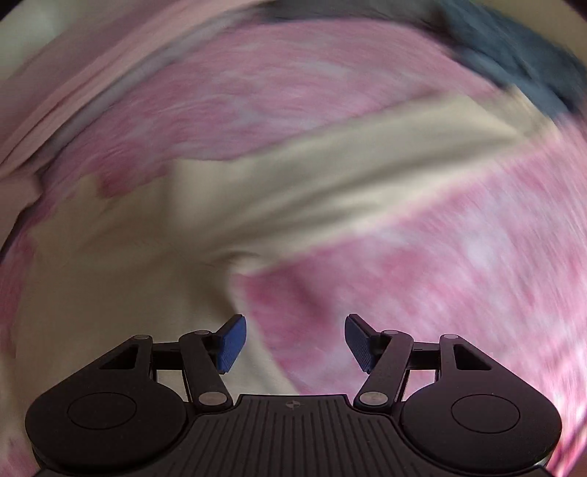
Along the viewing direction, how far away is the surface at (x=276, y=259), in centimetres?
~22.9 cm
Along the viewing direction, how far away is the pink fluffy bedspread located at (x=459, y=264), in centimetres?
~19.5 cm
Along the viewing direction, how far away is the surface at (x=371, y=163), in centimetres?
~25.8 cm
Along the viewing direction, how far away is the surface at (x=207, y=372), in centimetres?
~6.8 cm
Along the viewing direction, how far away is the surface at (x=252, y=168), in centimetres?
~28.5 cm
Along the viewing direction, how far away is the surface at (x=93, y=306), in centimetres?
~24.9 cm
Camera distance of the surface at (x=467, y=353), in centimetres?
~7.2 cm
